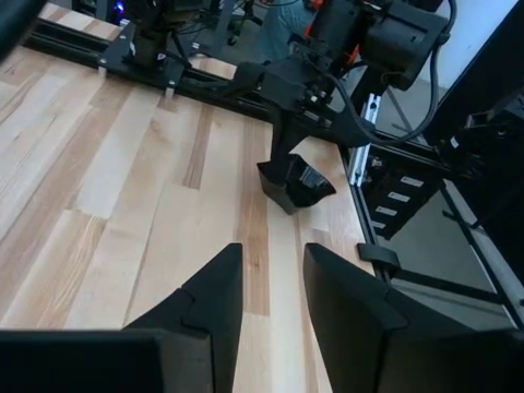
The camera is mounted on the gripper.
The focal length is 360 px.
does the plate at (294, 186) fall within 0.78m of gripper tips
True or false?

true

